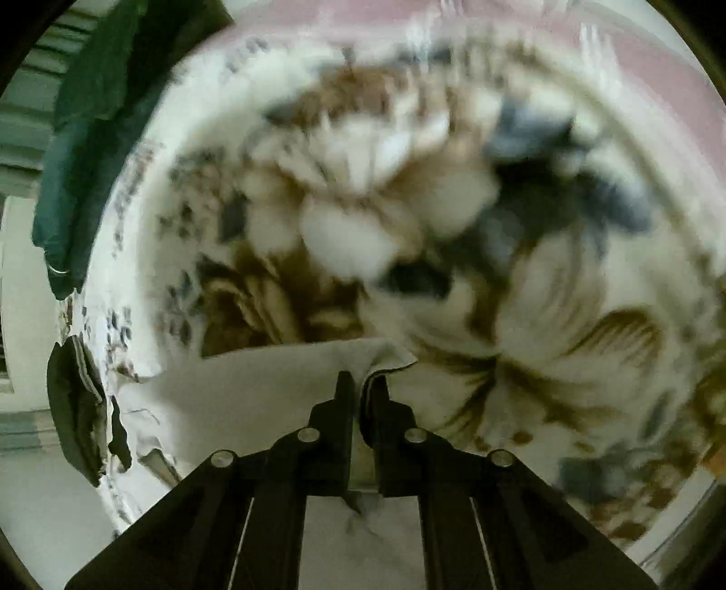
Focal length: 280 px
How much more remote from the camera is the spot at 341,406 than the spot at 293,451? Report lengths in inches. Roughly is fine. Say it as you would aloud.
one inch
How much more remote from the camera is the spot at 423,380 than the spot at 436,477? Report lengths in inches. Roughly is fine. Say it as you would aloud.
two inches
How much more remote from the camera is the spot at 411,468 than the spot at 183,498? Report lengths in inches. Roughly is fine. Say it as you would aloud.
one inch
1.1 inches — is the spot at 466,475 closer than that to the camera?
no
